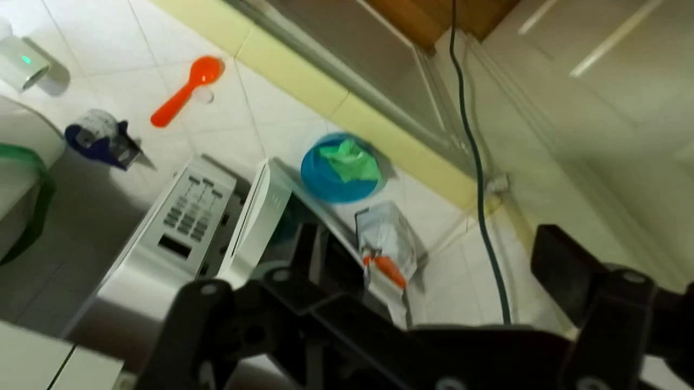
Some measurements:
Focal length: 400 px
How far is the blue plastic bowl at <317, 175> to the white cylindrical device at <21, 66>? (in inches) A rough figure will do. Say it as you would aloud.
Sixteen inches
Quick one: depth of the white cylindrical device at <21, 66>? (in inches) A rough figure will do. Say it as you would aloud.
Twenty inches
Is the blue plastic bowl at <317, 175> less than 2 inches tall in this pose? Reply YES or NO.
YES
